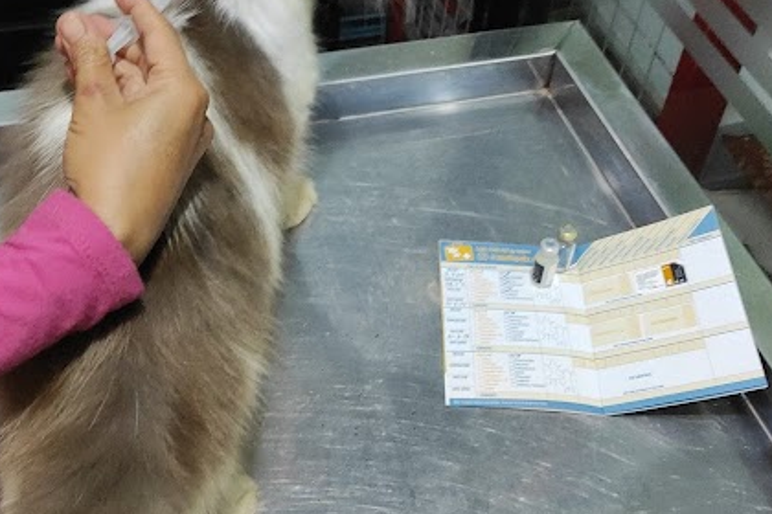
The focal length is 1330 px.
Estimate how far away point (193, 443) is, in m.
0.668
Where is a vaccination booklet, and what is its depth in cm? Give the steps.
Position in the image: (598, 322)
Opposite edges: (443, 329), (745, 314)
Size in the image = √((745 − 443)² + (329 − 314)²) = 302 px
Actual size ≈ 18.3 cm
Depth = focal length × actual size ÷ size in the image = 1330 × 18.3 ÷ 302 = 80.6 cm
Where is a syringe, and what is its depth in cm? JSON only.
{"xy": [157, 0], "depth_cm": 77.6}
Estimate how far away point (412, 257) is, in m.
0.862
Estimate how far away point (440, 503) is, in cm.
74.2
